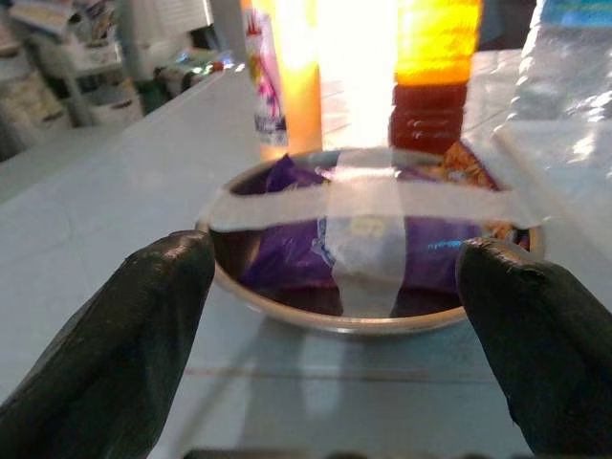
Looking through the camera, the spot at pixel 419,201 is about 180 mm away.
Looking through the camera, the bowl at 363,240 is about 167 mm away.
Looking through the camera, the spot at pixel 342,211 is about 177 mm away.
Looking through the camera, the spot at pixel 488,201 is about 182 mm away.
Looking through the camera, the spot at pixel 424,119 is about 289 mm away.
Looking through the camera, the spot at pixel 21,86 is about 1184 mm away.
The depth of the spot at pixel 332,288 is 176 mm.
